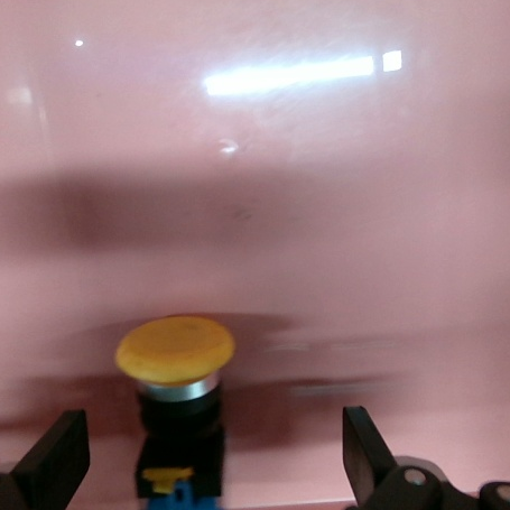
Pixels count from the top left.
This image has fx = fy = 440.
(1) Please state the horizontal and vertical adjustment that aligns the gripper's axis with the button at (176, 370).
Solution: left: 0.011 m, up: 0.028 m
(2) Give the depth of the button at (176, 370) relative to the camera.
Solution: approximately 0.137 m
